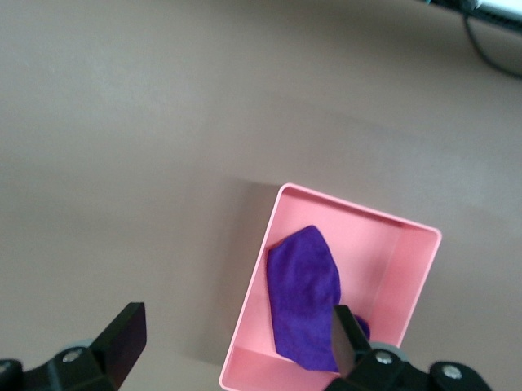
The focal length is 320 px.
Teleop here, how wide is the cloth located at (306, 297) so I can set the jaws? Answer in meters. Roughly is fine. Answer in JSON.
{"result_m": 0.12}
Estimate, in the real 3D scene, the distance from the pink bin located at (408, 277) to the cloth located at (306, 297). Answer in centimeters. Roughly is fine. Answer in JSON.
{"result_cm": 17}
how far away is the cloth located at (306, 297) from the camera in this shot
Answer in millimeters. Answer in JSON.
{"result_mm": 542}
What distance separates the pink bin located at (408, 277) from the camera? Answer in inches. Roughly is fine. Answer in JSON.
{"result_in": 19}
